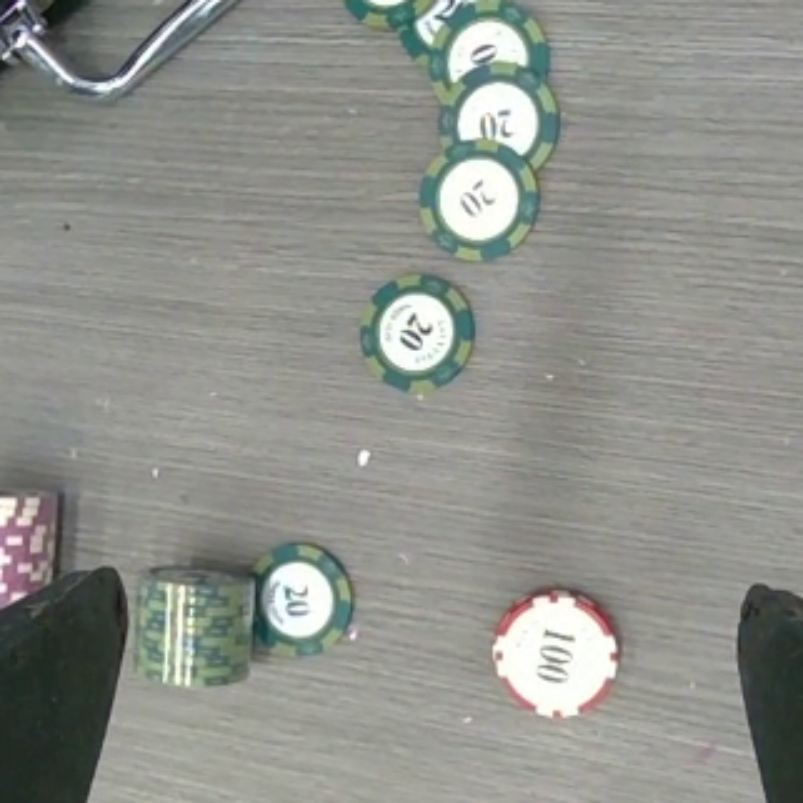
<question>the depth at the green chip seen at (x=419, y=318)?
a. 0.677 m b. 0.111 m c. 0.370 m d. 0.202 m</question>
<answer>c</answer>
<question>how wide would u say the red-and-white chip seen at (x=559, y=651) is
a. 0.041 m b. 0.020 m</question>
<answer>a</answer>
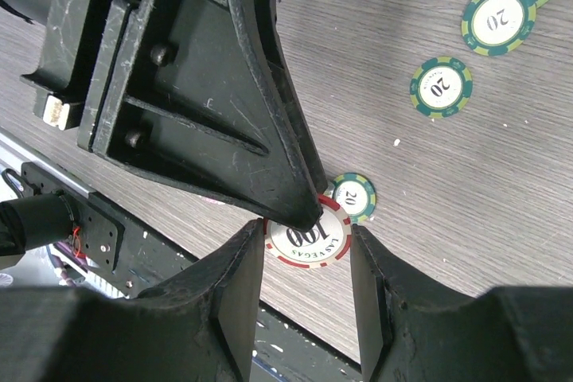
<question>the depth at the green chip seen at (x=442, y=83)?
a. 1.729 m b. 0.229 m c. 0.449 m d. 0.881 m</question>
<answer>b</answer>
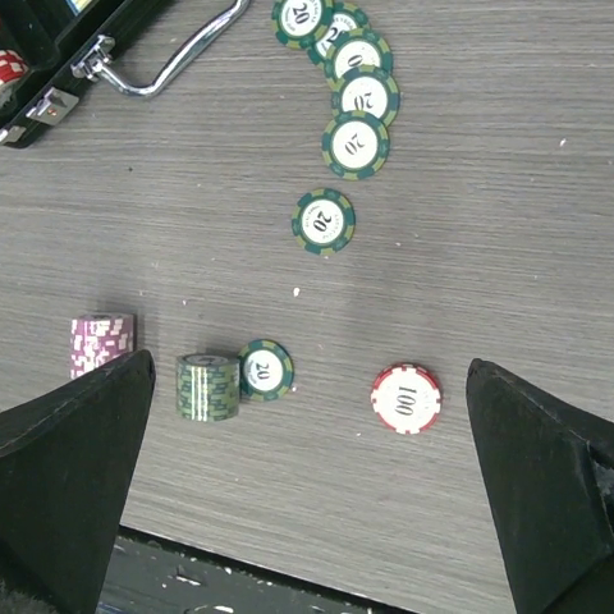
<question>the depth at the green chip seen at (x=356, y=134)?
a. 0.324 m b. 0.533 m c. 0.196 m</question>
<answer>a</answer>
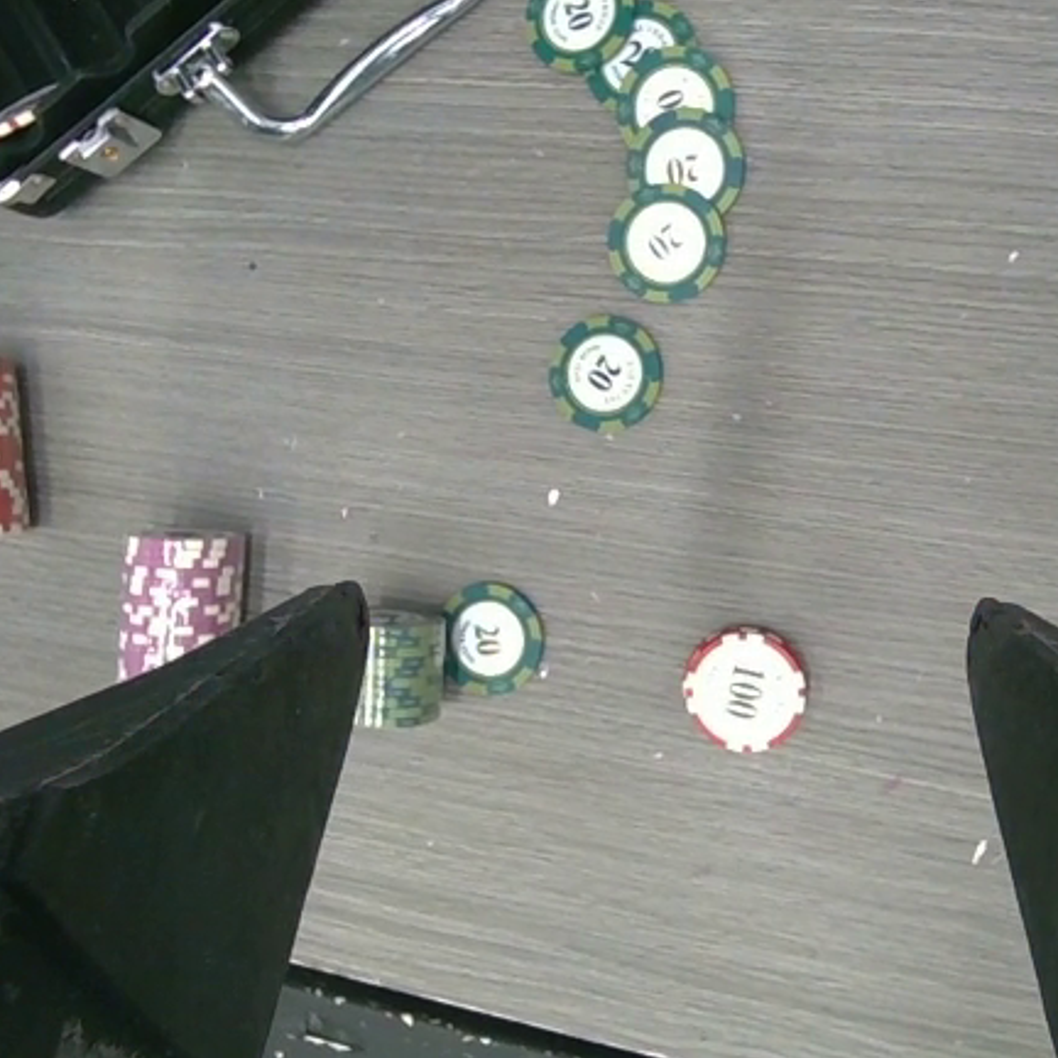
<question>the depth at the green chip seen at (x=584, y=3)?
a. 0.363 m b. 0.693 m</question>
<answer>a</answer>
